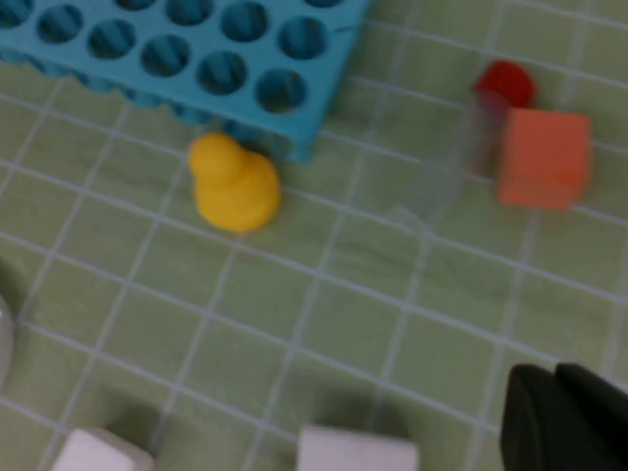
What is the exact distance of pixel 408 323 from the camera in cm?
31.8

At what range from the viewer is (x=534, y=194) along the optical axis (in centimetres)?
32.0

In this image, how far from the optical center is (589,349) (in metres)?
0.308

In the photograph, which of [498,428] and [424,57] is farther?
[424,57]

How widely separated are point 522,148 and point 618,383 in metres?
0.128

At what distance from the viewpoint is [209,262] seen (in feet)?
1.111

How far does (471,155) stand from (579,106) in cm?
7.3

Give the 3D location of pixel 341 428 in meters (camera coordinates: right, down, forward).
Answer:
(0.014, 0.098, 0.302)

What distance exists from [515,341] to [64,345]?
0.242 metres

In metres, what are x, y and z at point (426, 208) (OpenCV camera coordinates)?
(0.064, -0.015, 0.341)

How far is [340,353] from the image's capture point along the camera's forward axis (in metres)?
0.315

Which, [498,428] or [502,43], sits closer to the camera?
[498,428]

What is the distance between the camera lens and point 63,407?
31.5 centimetres

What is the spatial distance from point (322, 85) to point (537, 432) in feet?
0.835

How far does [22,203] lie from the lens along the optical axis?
360mm

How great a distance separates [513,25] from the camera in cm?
38.3

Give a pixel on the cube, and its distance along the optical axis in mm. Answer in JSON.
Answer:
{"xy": [542, 158], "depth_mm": 309}
